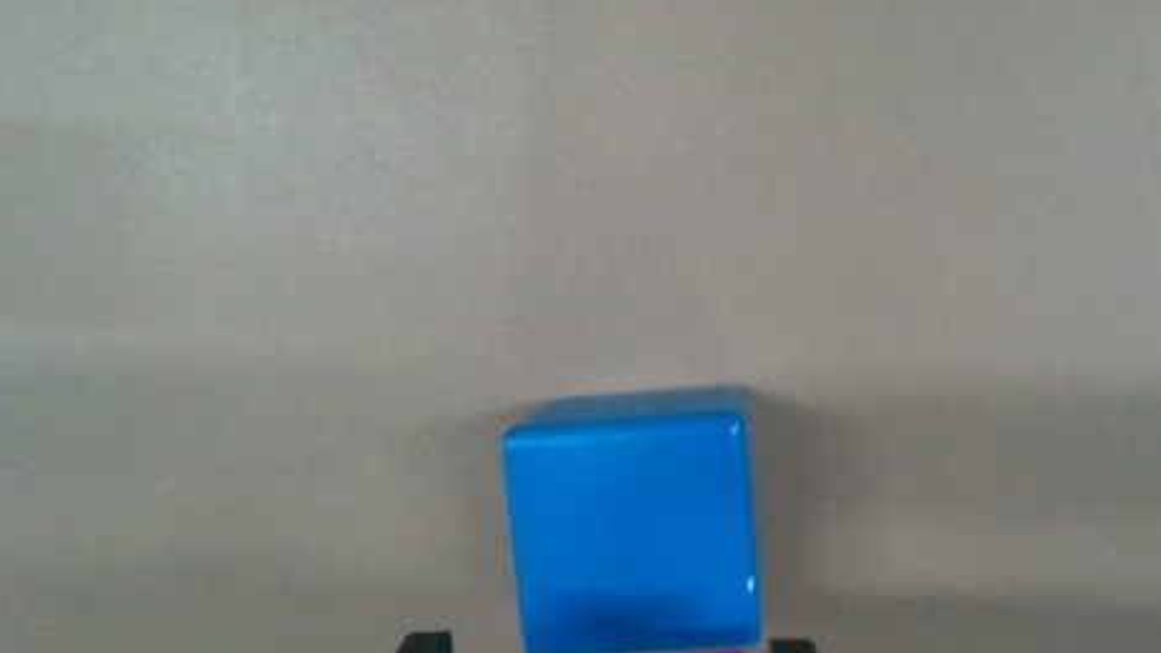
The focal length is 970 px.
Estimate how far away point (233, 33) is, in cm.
24.4
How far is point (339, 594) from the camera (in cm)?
25.4
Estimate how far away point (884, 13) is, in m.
0.232
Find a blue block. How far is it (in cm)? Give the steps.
Position in the image: (629, 484)
Opposite edges: (511, 531), (750, 515)
Size in the image = √((750 - 511)² + (531 - 515)²) = 240 px
Real size ≈ 5.0 cm
Distance from the camera = focal length · real size / size in the image = 970 · 5.0 / 240 = 20.2 cm
